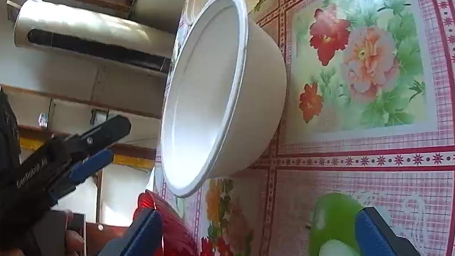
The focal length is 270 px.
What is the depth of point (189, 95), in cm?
24.6
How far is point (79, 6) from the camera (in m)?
1.567
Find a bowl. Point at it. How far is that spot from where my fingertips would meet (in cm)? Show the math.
Where the fingertips would meet: at (259, 210), depth ~ 12.9 cm
Bowl: at (217, 73), depth ~ 24.1 cm
Forward = object depth - fingertip depth = 24.1 - 12.9 = 11.2 cm
Right of the fingertips ~ -3.8 cm
Down from the fingertips ~ -9.5 cm
Straight-line distance = sqrt(forward**2 + right**2 + down**2) = sqrt(11.2**2 + (-3.8)**2 + (-9.5)**2) = 15.2 cm
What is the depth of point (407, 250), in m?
0.074
